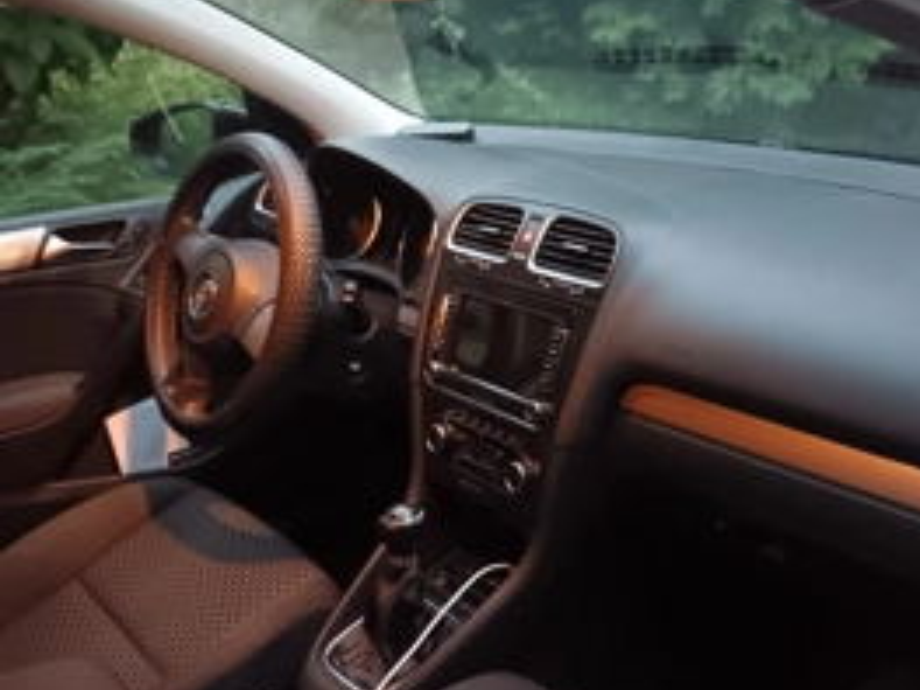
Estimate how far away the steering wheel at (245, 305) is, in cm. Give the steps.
Endpoints: (247, 130), (218, 441)
Actual span ≈ 37.3 cm
Span in pixels = √((247 − 218)² + (441 − 130)²) = 312 px
Focal length ≈ 1090 px
Depth = focal length × actual span ÷ span in pixels = 1090 × 37.3 ÷ 312 = 130.3 cm
